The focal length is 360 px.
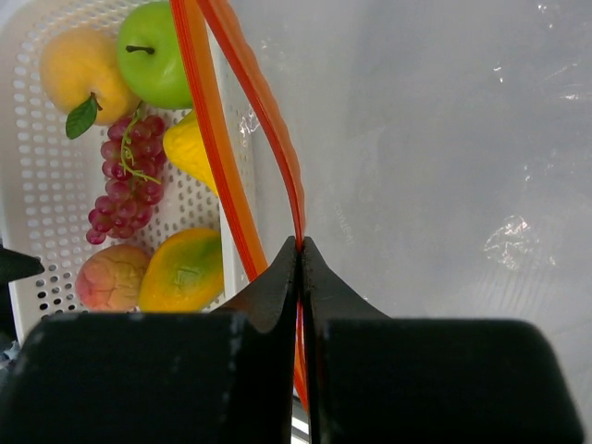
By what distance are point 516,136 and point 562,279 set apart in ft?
0.348

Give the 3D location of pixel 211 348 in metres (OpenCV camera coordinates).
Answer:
(-0.009, 0.012, 0.036)

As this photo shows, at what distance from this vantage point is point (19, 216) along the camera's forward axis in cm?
34.8

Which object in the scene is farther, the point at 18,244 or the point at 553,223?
the point at 18,244

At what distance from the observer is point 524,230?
0.844 feet

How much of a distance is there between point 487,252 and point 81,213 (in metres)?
0.400

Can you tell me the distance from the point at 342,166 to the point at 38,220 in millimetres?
309

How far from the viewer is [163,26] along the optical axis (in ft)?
0.885

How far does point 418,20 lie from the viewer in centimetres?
27.3

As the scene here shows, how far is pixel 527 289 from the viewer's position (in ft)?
0.849

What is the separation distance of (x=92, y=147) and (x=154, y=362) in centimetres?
42.1

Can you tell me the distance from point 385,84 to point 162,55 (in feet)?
0.567

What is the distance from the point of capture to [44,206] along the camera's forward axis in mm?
365

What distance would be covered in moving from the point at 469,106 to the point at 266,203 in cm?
17.8

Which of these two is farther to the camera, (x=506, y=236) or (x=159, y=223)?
(x=159, y=223)

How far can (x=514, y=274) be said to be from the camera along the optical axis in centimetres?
26.1

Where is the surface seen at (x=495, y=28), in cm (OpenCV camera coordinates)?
(14.0, -14.0, 25.6)

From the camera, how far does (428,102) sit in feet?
0.900

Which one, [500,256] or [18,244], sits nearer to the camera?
[500,256]

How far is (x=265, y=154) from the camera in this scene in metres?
0.320

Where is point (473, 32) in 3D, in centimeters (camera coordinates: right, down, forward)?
(12.6, -14.0, 26.1)
